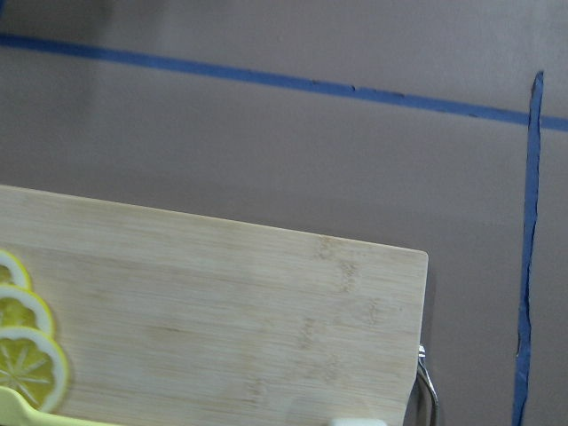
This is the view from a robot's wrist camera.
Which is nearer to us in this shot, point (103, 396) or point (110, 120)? point (103, 396)
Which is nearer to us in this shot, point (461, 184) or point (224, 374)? point (224, 374)
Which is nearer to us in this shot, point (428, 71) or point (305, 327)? point (305, 327)
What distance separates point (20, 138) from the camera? approximately 284mm
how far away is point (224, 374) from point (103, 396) approximately 73mm
